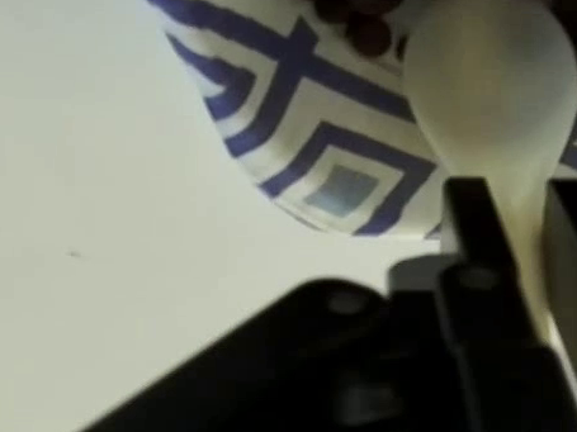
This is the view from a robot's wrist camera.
Question: Can you tell me which is farther away, the spot at pixel [330, 120] or the spot at pixel [100, 177]?
Answer: The spot at pixel [100, 177] lies farther out.

Question: Would you say the spot at pixel [71, 181] is behind the spot at pixel [220, 80], depth-wise, from the camera's view?
Answer: Yes

Question: What's the depth to the pale spoon @ [490, 84]?
Answer: About 176 mm from the camera.

